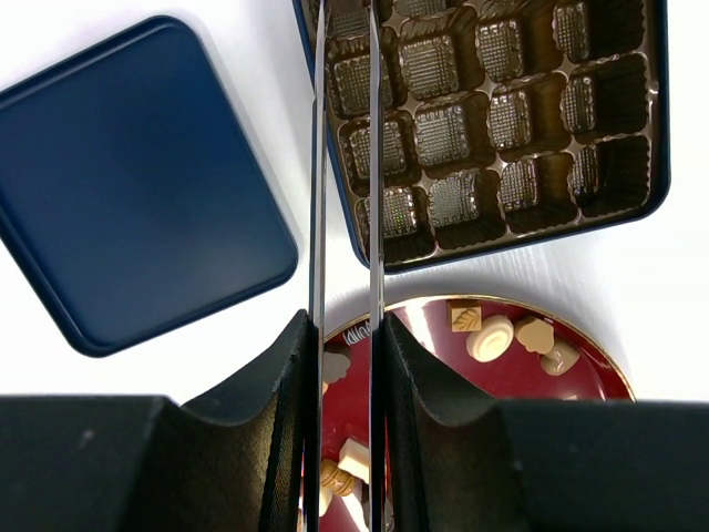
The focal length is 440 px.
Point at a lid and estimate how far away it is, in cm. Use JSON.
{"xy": [141, 222], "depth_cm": 30.8}
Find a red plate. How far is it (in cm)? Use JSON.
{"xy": [515, 376], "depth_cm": 33.6}
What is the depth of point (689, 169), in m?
0.297
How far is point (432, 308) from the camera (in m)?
0.319
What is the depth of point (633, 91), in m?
0.244
